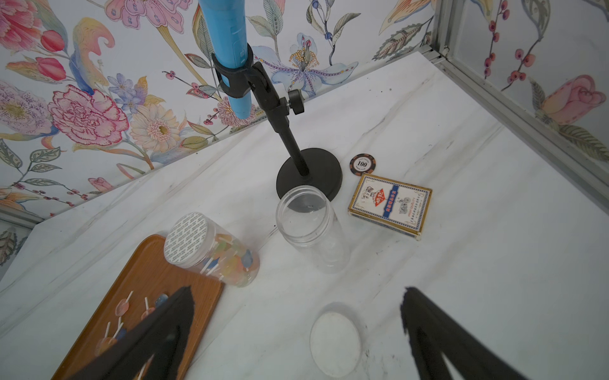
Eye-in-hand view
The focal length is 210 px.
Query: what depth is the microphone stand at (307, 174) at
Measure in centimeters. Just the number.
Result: 33.8
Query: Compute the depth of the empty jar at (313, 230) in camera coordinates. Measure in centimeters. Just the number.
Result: 18.3
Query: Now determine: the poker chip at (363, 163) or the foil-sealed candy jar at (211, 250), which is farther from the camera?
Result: poker chip
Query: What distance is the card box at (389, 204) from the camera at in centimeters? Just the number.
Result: 27.1
